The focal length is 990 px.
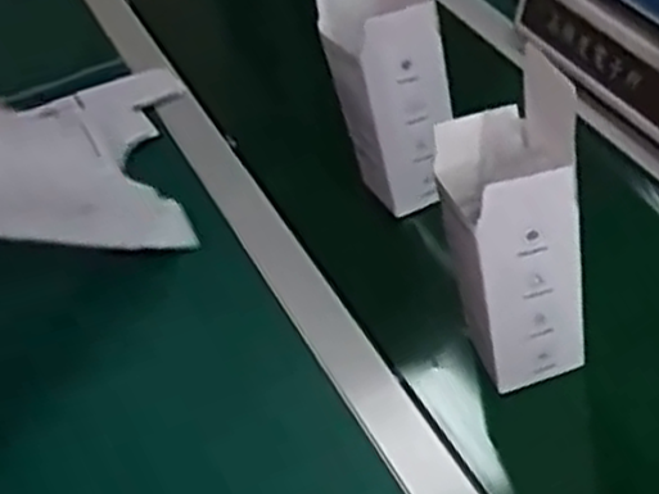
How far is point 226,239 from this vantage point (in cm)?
93.5

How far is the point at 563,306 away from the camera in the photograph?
2.231 ft

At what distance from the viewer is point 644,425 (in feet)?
2.99

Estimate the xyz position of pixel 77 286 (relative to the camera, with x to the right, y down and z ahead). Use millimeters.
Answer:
(-204, 36, 912)

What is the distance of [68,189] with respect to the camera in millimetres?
851

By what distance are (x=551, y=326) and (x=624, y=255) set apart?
235 mm

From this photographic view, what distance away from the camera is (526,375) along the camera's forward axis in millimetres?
715

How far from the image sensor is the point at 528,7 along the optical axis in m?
1.05

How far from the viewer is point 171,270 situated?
92.8cm

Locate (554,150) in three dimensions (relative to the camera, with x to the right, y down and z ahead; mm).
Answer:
(142, -62, 616)

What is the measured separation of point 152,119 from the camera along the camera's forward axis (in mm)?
1109

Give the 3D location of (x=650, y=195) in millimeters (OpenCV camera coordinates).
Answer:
(286, -48, 854)

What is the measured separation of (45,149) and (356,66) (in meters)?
0.24

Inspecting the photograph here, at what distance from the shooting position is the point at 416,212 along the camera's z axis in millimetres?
917

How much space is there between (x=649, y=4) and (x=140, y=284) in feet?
1.99

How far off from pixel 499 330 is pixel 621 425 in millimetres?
306
